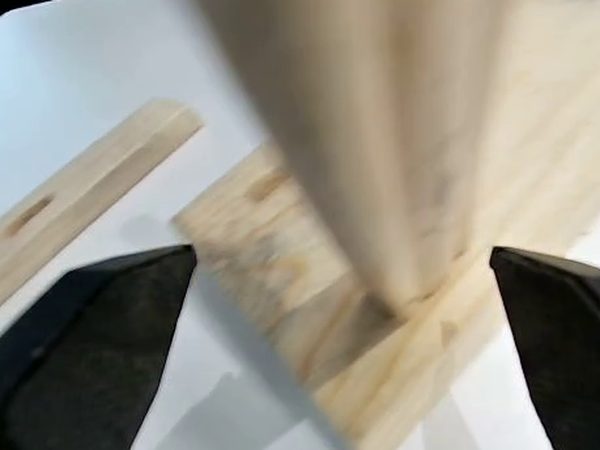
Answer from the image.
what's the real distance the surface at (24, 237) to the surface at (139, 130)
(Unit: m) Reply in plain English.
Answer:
Close to 0.094 m.
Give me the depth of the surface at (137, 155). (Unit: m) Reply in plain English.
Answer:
Maybe 0.260 m.
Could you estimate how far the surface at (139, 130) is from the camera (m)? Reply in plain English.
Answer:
Around 0.273 m.
